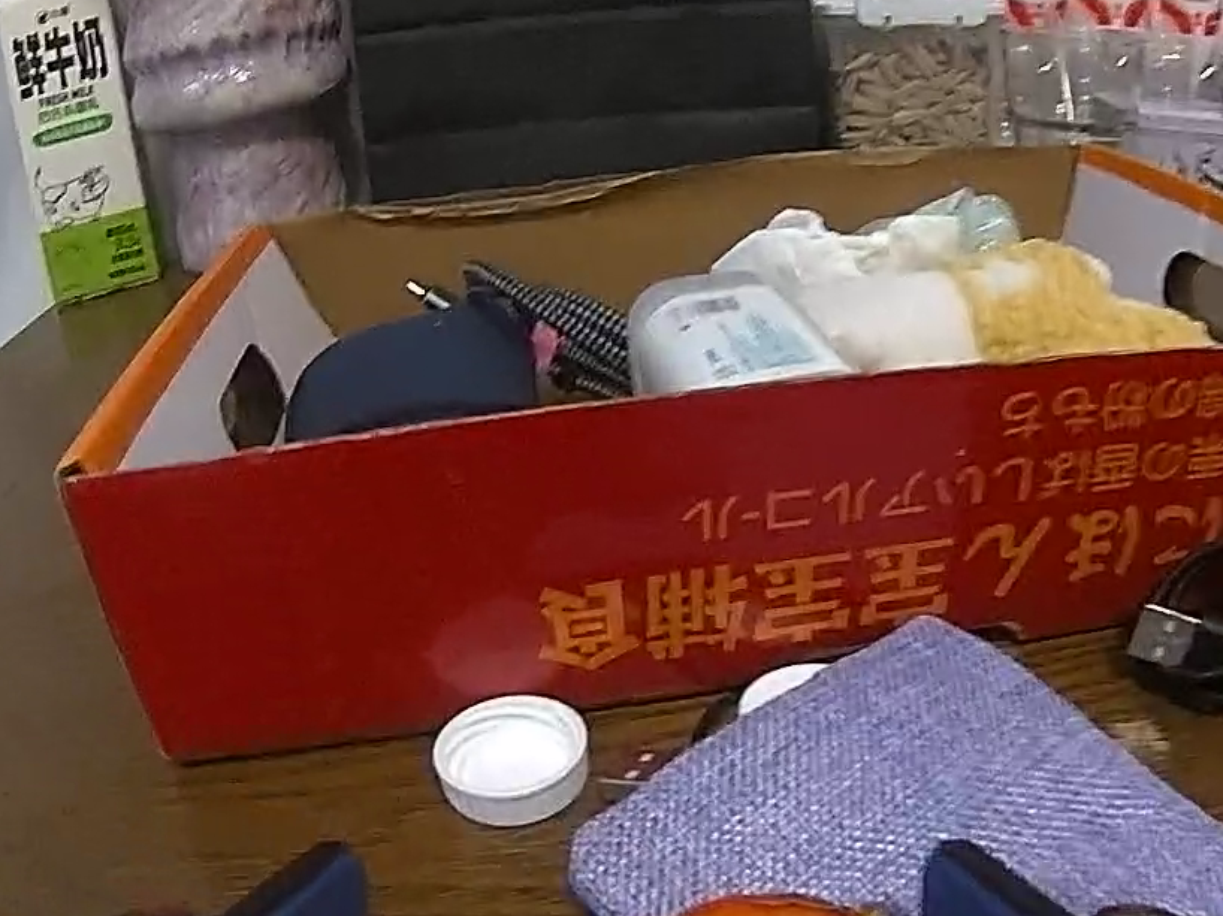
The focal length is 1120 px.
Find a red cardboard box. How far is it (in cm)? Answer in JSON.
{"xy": [625, 550], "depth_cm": 21.4}
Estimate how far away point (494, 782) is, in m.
0.211
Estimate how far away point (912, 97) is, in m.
0.595
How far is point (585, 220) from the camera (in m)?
0.403
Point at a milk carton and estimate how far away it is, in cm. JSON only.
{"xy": [53, 11], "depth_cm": 53.7}
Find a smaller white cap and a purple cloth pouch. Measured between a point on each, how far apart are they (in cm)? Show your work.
Smaller white cap: at (509, 759), depth: about 21.5 cm
Purple cloth pouch: at (924, 740), depth: about 20.4 cm
Difference in the image plane: about 7.9 cm
Depth difference = 21.5 - 20.4 = 1.1 cm
Straight-line distance = sqrt(difference in the image plane^2 + depth difference^2) = sqrt(7.9^2 + 1.1^2) = 8.0 cm
